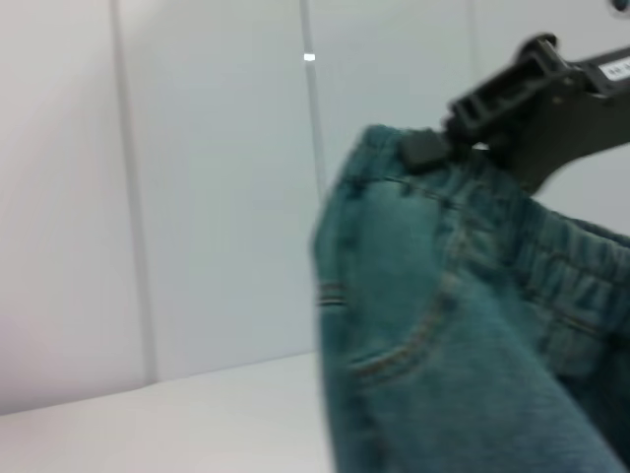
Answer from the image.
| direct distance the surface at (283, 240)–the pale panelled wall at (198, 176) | 20.7 centimetres. |
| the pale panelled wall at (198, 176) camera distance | 108.4 centimetres. |
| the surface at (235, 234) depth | 111.5 centimetres. |
